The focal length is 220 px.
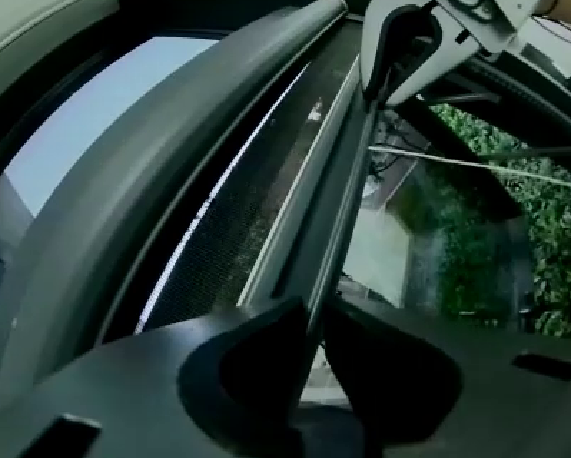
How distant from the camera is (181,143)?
0.122 m

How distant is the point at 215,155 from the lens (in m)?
0.135

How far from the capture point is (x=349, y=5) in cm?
25.3

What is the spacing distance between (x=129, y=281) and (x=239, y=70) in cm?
16.2

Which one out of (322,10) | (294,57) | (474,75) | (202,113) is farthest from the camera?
(474,75)

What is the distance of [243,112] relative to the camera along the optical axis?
139 millimetres

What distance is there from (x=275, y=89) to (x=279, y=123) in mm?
36

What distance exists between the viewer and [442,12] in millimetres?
86

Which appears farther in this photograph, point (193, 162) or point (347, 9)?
point (347, 9)

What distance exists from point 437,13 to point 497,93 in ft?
1.155

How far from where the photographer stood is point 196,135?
12.5cm

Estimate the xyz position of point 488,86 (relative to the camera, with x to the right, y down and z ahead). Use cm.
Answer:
(38.9, -25.8, 24.8)

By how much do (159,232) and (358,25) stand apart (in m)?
0.393

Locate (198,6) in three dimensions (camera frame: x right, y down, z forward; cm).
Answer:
(-24.3, -53.8, 35.3)

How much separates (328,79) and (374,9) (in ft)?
0.250

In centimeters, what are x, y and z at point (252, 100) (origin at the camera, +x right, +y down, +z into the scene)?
(-2.6, -9.3, 14.1)

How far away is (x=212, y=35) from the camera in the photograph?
0.403 m

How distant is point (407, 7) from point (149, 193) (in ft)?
0.767

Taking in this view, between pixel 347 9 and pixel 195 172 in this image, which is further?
pixel 347 9

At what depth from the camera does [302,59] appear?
0.563 ft

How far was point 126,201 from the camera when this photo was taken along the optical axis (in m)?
0.114

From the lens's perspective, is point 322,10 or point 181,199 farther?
point 322,10

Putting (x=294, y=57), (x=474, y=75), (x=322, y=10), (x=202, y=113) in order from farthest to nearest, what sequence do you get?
(x=474, y=75) → (x=322, y=10) → (x=294, y=57) → (x=202, y=113)
